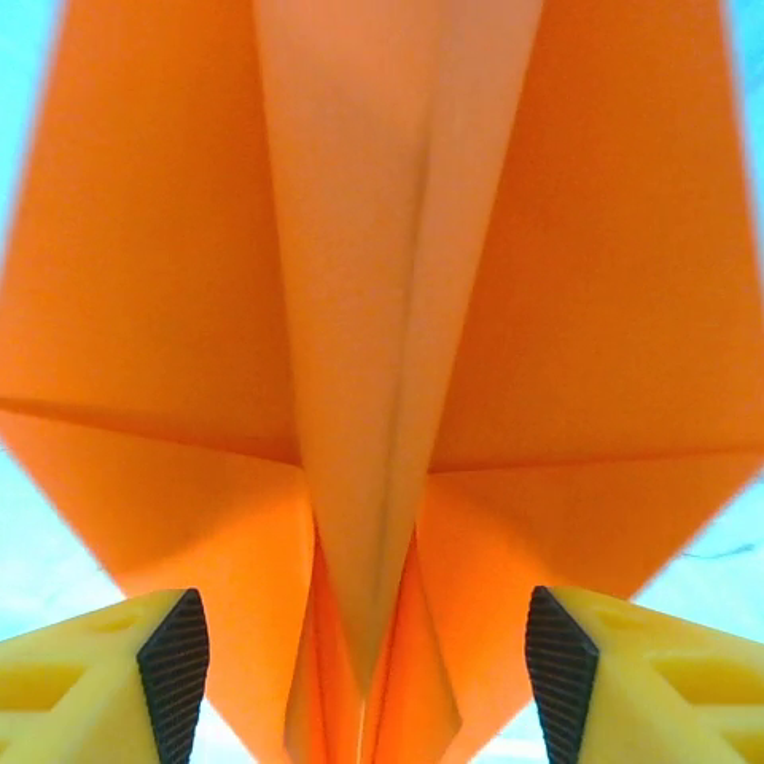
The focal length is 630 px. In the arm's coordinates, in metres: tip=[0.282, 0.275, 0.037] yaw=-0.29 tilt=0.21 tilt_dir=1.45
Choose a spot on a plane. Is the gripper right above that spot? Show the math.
Plane: at (379, 320)
Where the gripper would land: (366, 610)
Offset right in the picture ≈ 0.002 m
Offset up in the picture ≈ 0.043 m
Picture right, in the arm's axes = (cos(yaw), sin(yaw)) = (cos(-0.29), sin(-0.29)) = (0.958, -0.286)
Picture up, in the arm's axes = (-sin(yaw), cos(yaw)) = (0.286, 0.958)
Move = offset right * picture right + offset up * picture up = 0.002 * (0.958, -0.286) + 0.043 * (0.286, 0.958) = (0.014, 0.041) m
Target = tip + move = (0.282, 0.275) + (0.014, 0.041) = (0.296, 0.316) m
Length of the move = sqrt(0.014^2 + 0.041^2) = 0.043 m
Lined up (within 0.02 m)? 0.043 >= 0.02, so no
